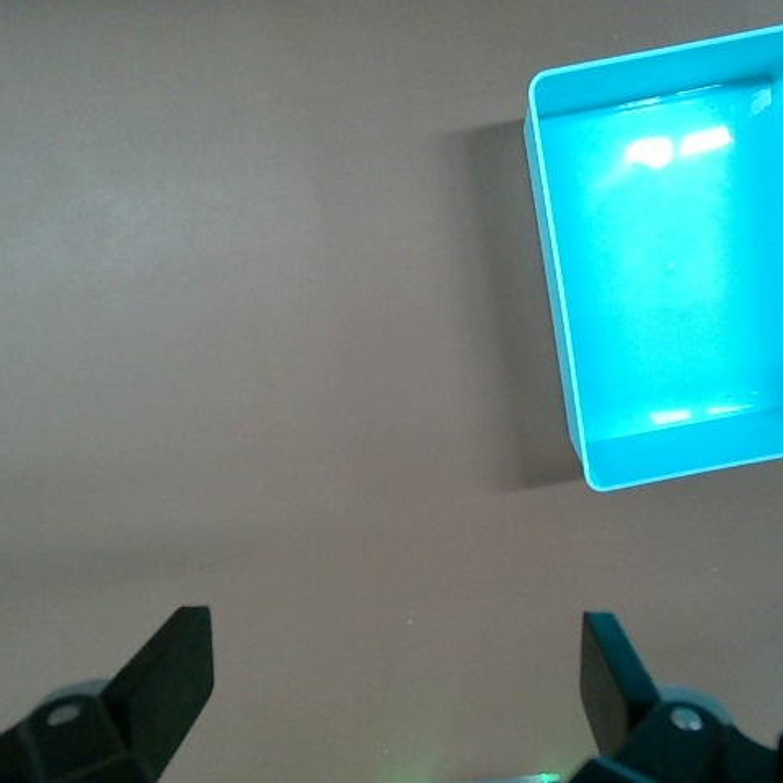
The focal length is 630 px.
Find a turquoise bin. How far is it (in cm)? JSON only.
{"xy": [702, 245], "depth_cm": 57.7}
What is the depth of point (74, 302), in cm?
57.6
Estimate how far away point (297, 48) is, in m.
0.538
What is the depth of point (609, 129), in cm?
55.5
